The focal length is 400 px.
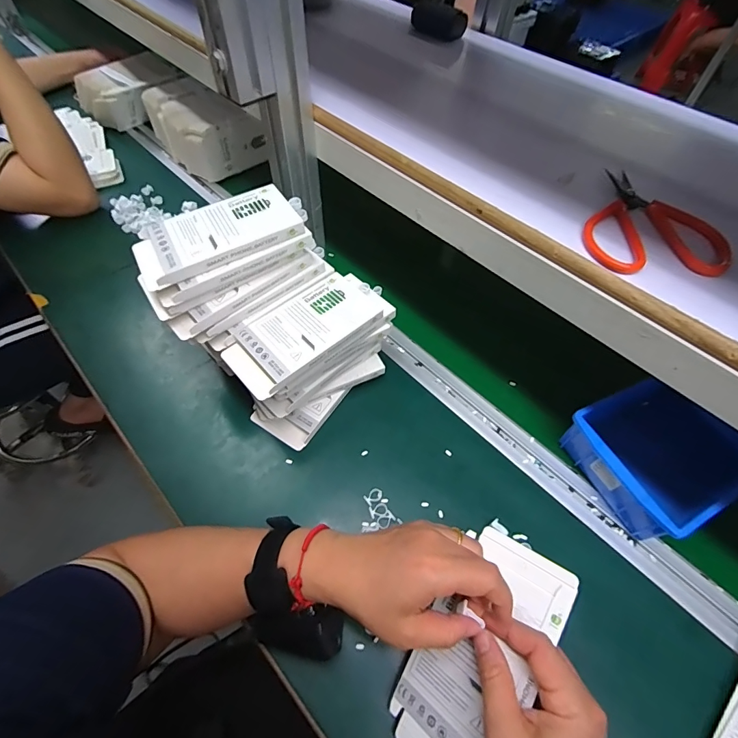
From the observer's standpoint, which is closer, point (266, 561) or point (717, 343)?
point (717, 343)

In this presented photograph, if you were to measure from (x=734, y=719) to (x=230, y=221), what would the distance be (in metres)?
0.595

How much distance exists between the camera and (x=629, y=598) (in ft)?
1.243

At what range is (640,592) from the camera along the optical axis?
382mm

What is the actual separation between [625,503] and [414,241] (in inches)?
17.83

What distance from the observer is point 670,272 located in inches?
11.75

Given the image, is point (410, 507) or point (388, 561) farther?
point (410, 507)

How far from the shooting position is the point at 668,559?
403mm

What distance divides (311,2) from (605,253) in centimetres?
53.1

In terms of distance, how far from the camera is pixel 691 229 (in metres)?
0.305

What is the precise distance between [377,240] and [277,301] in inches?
10.79

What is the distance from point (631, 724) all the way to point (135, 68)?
1.168 meters

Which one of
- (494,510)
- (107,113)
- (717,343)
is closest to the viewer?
(717,343)

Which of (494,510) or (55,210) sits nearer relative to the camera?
(494,510)

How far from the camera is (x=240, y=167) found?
70.8cm

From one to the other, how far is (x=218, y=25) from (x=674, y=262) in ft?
1.302

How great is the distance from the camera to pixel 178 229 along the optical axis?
0.377m

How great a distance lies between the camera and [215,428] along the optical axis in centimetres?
45.7

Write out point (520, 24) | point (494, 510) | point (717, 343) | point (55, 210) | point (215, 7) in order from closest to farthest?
1. point (717, 343)
2. point (215, 7)
3. point (494, 510)
4. point (55, 210)
5. point (520, 24)

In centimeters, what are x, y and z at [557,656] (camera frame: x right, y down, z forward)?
(12.3, 18.8, 26.7)

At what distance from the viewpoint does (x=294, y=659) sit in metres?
0.345

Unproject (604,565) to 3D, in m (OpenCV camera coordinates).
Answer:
(0.226, 0.189, 0.391)

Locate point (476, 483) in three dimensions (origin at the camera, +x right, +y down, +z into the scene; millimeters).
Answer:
(113, 120, 428)
